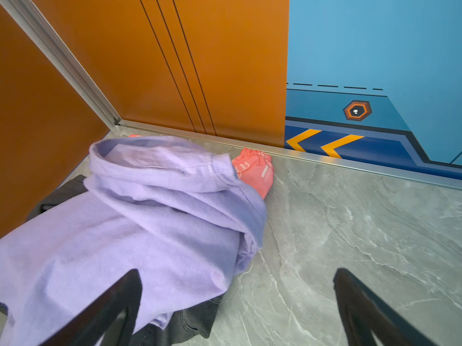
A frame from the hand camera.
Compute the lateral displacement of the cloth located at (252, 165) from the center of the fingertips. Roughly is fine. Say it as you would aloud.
right four centimetres
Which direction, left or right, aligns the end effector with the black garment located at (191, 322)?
left
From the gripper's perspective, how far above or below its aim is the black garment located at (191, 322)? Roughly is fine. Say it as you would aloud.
down twenty-one centimetres
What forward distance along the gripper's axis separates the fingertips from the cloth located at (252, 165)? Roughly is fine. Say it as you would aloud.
thirty-two centimetres
